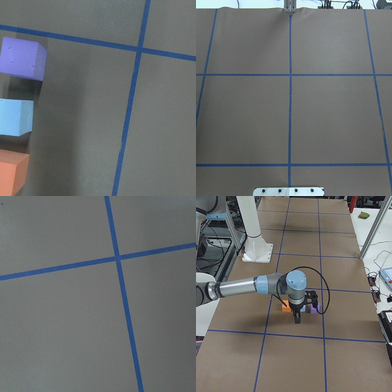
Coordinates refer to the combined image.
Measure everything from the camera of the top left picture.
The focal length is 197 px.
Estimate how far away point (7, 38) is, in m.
0.331
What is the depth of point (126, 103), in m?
0.392
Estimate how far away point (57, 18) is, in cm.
39.2
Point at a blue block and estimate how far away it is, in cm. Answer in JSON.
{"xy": [8, 116], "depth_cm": 31.1}
